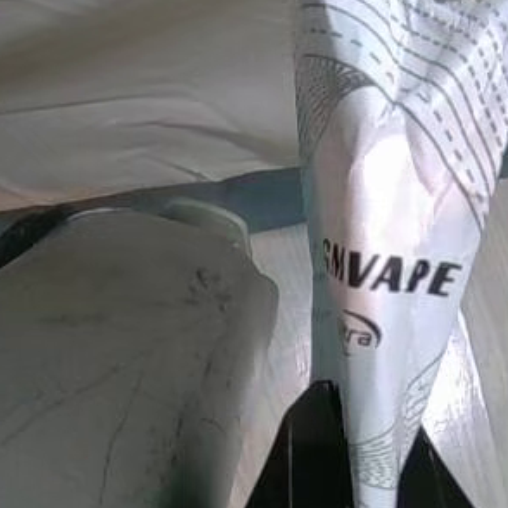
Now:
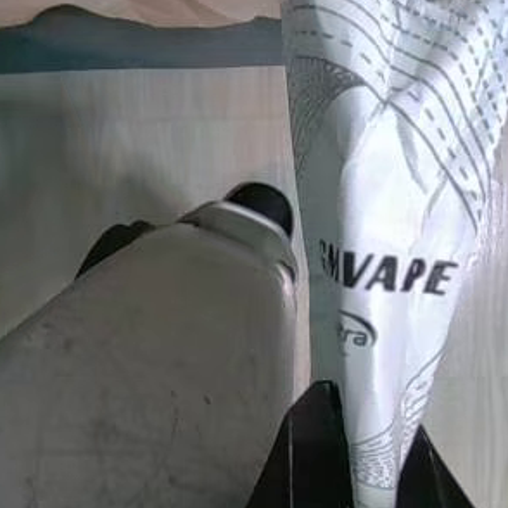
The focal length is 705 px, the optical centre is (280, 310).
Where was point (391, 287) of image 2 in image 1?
moved
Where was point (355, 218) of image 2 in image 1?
moved
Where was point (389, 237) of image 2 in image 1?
moved
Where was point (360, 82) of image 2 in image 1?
moved
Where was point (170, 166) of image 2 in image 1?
hidden
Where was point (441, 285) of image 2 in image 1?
moved
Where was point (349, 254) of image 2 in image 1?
moved
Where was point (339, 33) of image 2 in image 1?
moved
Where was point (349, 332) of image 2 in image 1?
moved
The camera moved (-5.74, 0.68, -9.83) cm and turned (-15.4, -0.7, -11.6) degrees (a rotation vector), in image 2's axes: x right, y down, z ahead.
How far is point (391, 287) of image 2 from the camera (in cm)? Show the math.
Match in image 1: it moved, so can't triangulate
Depth ~ 6.7 cm
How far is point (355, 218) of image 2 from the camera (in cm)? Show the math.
Match in image 1: it moved, so can't triangulate
Depth ~ 6.7 cm
